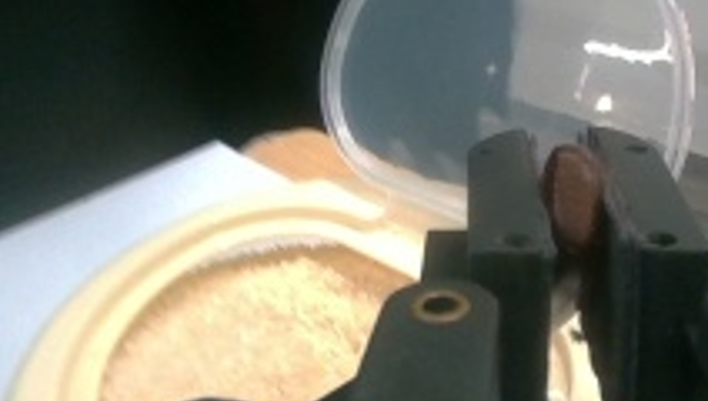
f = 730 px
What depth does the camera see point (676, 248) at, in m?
0.073 m

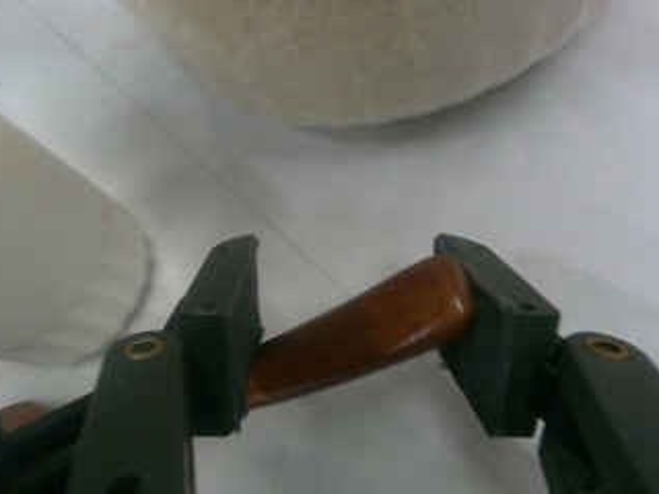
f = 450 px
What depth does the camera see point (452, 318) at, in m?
0.081 m

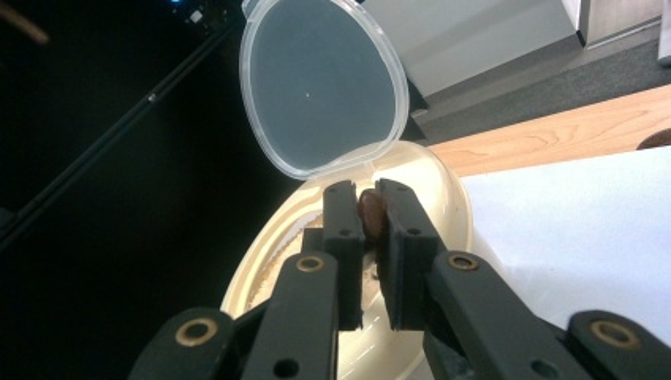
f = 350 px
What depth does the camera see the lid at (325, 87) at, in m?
0.238 m

